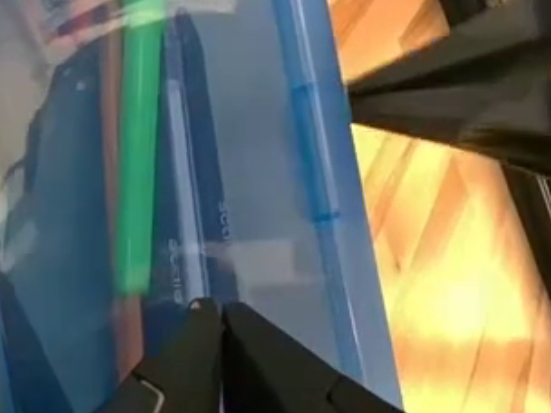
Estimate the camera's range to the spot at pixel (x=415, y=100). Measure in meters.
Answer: 0.200
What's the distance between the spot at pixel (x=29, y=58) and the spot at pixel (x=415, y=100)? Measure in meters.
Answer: 0.121
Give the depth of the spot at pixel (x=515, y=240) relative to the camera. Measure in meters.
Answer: 0.514
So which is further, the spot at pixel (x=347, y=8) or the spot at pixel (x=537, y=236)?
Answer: spot at pixel (x=537, y=236)
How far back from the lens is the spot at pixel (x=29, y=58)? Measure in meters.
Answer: 0.143
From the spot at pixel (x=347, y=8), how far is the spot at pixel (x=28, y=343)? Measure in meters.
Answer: 0.256
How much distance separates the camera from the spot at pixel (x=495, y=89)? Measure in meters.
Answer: 0.196
